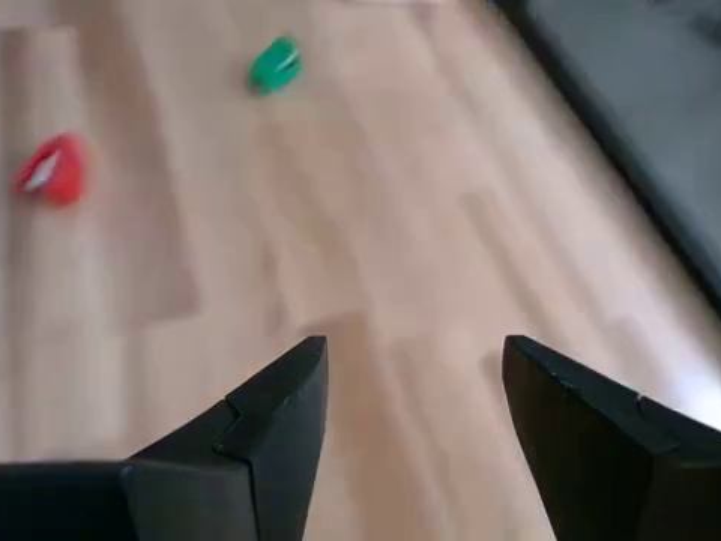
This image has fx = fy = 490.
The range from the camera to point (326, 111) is 0.345 m.
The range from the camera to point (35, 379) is 0.220 m.
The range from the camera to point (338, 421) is 0.238 m.
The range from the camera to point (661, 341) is 0.305 m.
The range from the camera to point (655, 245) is 0.348 m.
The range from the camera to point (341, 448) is 0.232 m.
